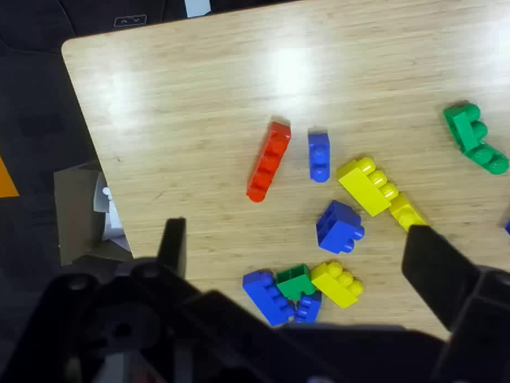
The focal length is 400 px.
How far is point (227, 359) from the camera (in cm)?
8.0
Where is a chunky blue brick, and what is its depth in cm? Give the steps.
Position in the image: (339, 229)
Edges: (326, 249), (353, 210)
Size in the image = sqrt((353 - 326)**2 + (249 - 210)**2) = 47 px
True size ~ 8.1 cm
Distance = focal length * true size / size in the image = 400 * 8.1 / 47 = 68.9 cm
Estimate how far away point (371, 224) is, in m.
0.737
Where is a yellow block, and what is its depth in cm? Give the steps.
Position in the image: (334, 281)
Edges: (317, 266), (356, 300)
Size in the image = sqrt((356 - 317)**2 + (300 - 266)**2) = 52 px
True size ~ 10.5 cm
Distance = focal length * true size / size in the image = 400 * 10.5 / 52 = 80.8 cm
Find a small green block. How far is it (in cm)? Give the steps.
Position in the image: (295, 284)
Edges: (280, 290), (309, 278)
Size in the image = sqrt((309 - 280)**2 + (290 - 278)**2) = 31 px
True size ~ 6.4 cm
Distance = focal length * true size / size in the image = 400 * 6.4 / 31 = 82.6 cm
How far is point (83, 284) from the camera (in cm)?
10.6
